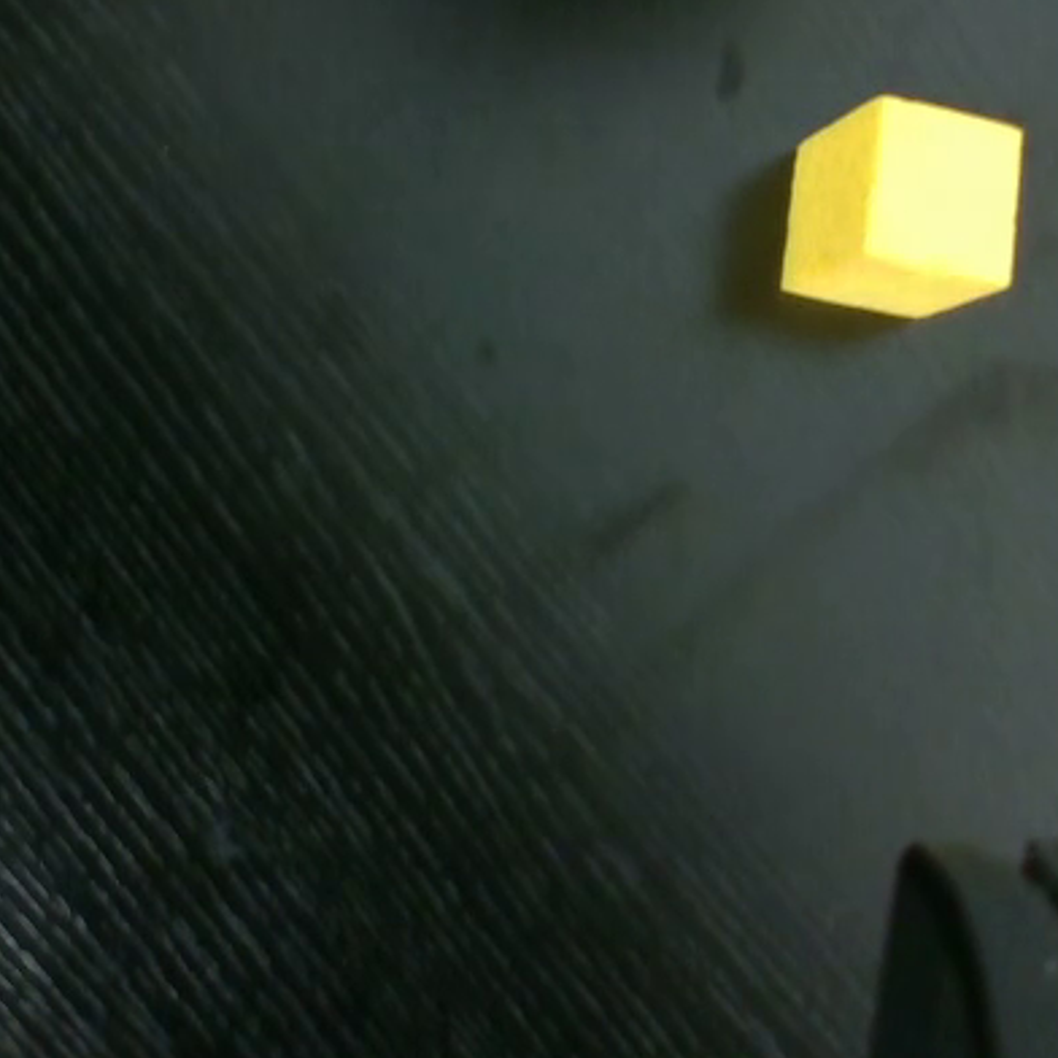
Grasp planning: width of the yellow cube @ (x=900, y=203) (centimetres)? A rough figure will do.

My estimate is 5 centimetres.

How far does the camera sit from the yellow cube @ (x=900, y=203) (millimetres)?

That's 340 millimetres.

